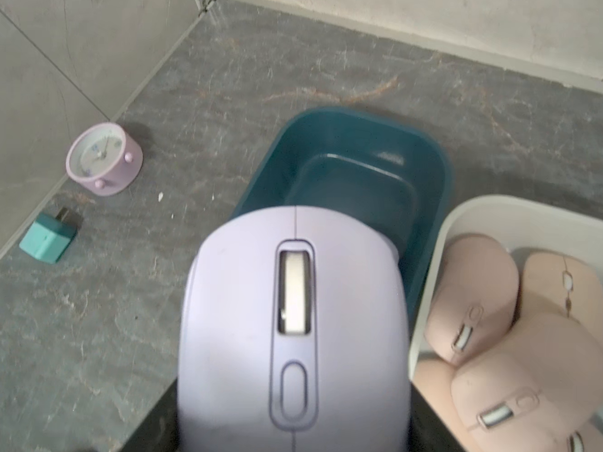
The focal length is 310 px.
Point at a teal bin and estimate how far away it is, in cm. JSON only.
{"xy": [346, 161], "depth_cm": 34.1}
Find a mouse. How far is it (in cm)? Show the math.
Location: (534, 386)
Edge pixels: (473, 436), (593, 337)
Size in the image = √((593 − 473)² + (436 − 337)²) = 156 px
Actual size ≈ 10.6 cm
Depth = focal length × actual size ÷ size in the image = 310 × 10.6 ÷ 156 = 21.1 cm
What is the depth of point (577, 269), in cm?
24.6
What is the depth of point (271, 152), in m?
0.293
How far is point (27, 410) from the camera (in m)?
0.308
